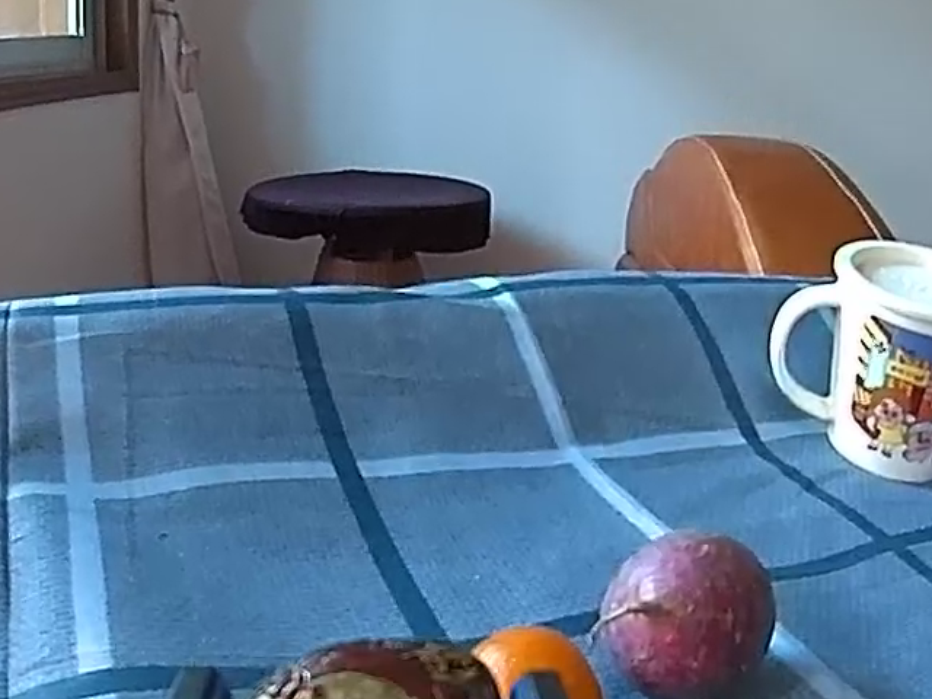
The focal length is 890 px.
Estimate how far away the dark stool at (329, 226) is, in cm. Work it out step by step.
Physical span ≈ 57.9 cm
Edges: (243, 222), (490, 234)
Apparent span = √((490 - 243)² + (234 - 222)²) = 247 px
Depth = focal length × physical span / apparent span = 890 × 57.9 / 247 = 208.6 cm
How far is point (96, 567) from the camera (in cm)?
28.6
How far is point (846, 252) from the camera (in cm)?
38.8
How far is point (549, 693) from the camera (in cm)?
11.0
